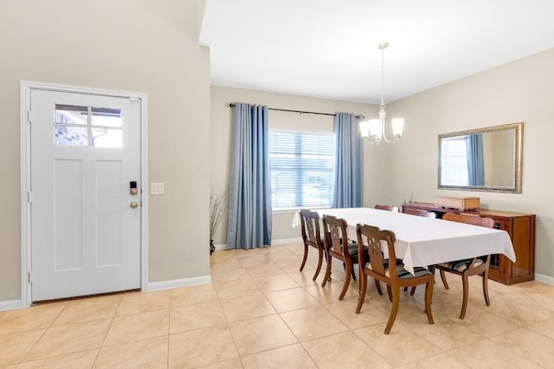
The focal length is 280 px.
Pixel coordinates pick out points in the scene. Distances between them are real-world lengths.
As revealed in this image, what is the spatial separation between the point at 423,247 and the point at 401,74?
2.83 meters

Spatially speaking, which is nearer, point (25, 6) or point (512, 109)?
point (25, 6)

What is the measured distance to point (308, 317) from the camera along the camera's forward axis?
2420 mm

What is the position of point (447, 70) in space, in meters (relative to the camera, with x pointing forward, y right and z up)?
(3.73, 2.32, 1.55)

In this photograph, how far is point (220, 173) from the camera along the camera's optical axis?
15.1 ft

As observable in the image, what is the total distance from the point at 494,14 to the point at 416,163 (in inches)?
107

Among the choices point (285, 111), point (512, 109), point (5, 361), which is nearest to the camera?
point (5, 361)

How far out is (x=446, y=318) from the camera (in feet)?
7.80

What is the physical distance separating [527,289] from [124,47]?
4.98 m

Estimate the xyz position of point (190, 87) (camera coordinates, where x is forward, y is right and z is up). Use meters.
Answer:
(3.08, -0.95, 1.07)

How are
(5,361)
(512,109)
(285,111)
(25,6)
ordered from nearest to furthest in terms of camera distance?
(5,361), (25,6), (512,109), (285,111)

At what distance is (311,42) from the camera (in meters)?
3.05

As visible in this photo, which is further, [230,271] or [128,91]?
[230,271]

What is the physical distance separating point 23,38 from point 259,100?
2976 mm

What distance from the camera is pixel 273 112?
485cm

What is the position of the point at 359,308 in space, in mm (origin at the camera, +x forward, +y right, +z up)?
(2469, 736, -1107)

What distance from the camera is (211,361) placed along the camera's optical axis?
1870 mm

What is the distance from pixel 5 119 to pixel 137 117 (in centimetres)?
107

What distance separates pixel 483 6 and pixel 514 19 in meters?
0.48

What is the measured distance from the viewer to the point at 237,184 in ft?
14.8

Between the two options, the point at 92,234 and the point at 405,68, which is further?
the point at 405,68

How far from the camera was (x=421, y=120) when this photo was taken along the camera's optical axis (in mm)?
4708

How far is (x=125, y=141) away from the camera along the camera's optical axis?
288 cm
